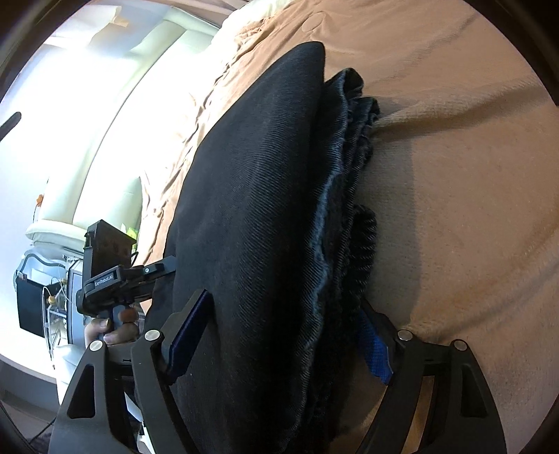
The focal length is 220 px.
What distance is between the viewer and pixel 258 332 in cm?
8.0

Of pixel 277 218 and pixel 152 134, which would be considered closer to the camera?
pixel 277 218

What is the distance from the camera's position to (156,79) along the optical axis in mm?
860

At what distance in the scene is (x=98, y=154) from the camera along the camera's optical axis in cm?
73.4

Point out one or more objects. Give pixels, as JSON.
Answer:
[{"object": "pants", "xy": [259, 196]}]

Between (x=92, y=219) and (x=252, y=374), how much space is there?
105.7 centimetres

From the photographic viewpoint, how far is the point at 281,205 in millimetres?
87

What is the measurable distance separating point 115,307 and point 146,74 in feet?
4.423

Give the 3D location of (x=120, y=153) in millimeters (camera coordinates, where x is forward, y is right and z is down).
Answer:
(789, -749, -389)

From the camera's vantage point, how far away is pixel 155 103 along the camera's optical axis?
870 millimetres

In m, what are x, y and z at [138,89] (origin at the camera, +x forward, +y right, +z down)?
(0.812, -0.767, -0.802)

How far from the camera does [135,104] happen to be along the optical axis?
2.673 ft

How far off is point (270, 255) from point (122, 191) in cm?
102.9

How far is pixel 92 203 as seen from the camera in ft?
2.361

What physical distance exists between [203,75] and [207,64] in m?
0.091

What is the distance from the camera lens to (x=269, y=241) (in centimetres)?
8.5
